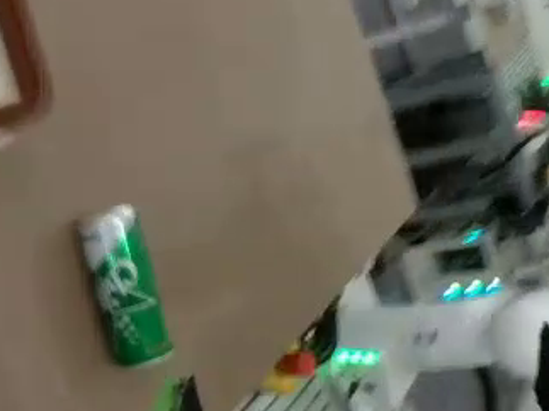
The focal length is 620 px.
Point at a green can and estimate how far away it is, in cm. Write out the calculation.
Position in the image: (114, 247)
Edges: (105, 212), (146, 363)
Span in the image = √((146 − 105)² + (363 − 212)²) = 156 px
Physical span ≈ 13.2 cm
Distance from the camera = focal length × physical span / span in the image = 620 × 13.2 / 156 = 52.5 cm
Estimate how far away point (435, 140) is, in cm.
313.6
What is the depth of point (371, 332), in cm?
101.8
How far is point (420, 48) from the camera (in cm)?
369.1
